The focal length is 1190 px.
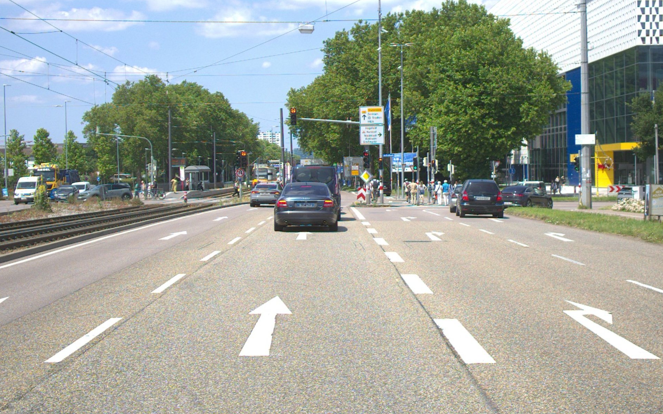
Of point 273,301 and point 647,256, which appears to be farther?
point 647,256

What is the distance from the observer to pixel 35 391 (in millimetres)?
8453

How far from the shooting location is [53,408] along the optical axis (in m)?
7.78

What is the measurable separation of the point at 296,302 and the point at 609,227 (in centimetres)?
2244

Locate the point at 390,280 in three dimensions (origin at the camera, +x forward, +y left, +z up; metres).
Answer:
(17.64, -0.88, -1.08)

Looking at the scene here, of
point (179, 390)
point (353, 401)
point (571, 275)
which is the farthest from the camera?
point (571, 275)

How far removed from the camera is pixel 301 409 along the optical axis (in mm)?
7736

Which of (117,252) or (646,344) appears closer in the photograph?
(646,344)

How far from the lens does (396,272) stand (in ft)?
61.3

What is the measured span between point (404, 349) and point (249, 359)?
4.73 feet

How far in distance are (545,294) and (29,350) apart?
24.8ft

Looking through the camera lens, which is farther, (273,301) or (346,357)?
(273,301)

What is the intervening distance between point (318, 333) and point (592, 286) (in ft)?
21.1

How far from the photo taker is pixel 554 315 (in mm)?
13287

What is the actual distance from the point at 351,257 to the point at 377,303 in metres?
8.27

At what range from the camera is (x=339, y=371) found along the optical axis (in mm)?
9321

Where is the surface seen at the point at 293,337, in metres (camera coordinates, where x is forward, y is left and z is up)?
(11.28, 0.37, -1.23)

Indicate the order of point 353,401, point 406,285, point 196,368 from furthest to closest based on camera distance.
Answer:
point 406,285 → point 196,368 → point 353,401

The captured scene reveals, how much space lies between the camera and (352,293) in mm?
15667

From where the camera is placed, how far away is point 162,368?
9.47m

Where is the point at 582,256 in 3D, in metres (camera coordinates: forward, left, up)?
(23.58, -4.95, -0.97)

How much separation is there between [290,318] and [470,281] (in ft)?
16.9

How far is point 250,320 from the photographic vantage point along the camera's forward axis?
41.1 ft
